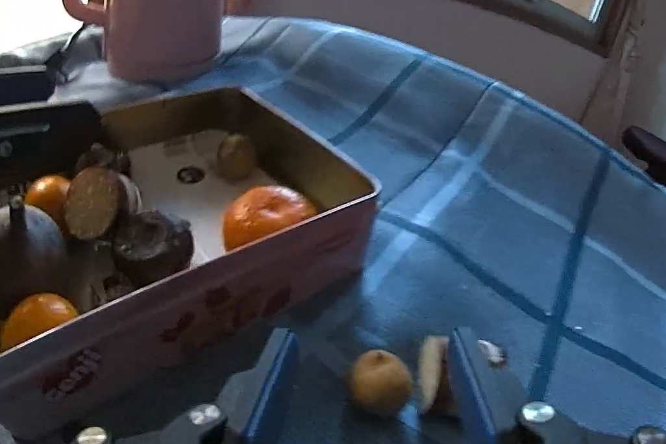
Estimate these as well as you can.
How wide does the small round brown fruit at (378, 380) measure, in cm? 2.4
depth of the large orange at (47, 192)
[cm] 14.6
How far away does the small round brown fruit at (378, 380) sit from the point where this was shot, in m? 0.139
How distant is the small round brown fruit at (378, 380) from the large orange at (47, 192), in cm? 17.8
